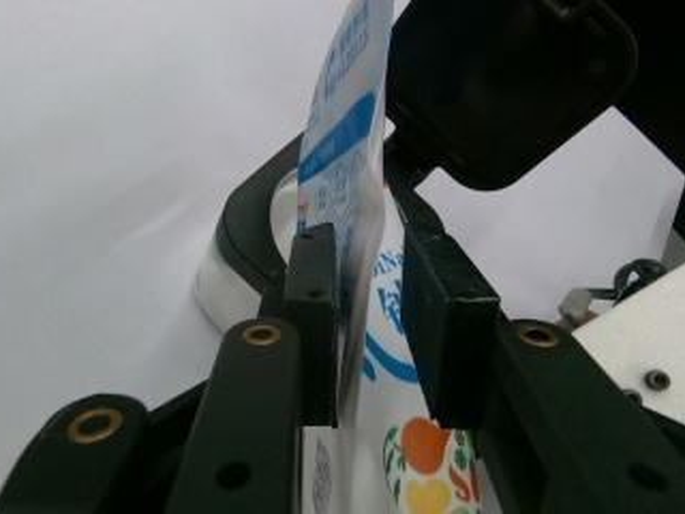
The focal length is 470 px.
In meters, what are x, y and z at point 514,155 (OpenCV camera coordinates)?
(0.064, -0.038, 0.174)

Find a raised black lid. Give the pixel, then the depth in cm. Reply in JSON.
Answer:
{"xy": [514, 88], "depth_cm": 16.2}

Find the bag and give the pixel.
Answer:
[356, 193]

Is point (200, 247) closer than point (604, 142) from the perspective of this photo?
Yes

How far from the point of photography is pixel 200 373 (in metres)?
0.207

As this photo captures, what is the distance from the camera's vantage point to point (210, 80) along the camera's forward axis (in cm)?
27.0

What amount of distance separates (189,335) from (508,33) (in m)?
0.176

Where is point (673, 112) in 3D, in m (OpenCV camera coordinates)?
(0.438, -0.192, 0.630)

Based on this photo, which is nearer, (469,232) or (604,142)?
(469,232)

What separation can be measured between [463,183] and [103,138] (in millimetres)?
177

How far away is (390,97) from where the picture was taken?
0.182m

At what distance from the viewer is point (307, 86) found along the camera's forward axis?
0.299 metres

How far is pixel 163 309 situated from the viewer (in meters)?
0.211

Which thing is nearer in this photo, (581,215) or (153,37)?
(153,37)

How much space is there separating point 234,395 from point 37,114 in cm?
22.8

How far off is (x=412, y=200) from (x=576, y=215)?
0.234m

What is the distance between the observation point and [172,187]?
0.771 ft

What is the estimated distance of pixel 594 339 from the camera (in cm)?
10.4

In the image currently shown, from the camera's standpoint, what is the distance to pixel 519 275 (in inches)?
12.37
